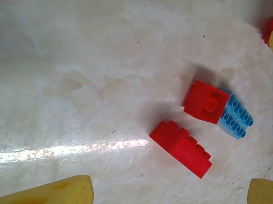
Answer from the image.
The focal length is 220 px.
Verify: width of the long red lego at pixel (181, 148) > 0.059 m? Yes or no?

no

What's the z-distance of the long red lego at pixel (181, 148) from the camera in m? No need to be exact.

0.18 m

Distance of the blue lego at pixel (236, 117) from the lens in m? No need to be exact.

0.24 m

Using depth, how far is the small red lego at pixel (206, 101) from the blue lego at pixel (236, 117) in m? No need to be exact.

0.06 m

